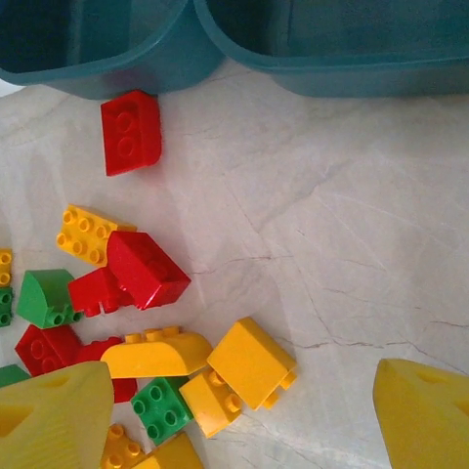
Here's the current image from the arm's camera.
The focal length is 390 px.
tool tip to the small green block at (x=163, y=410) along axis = 8.6 cm
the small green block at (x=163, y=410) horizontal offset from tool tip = left 4.4 cm
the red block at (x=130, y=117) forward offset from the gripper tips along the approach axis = 17.7 cm
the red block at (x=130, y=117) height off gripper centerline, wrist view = up 3.3 cm
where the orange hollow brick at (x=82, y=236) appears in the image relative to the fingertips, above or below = above
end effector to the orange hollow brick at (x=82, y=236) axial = 15.9 cm
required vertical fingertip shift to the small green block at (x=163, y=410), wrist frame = down 11.6 cm
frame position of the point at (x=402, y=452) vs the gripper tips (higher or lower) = lower
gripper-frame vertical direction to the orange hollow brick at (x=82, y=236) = down
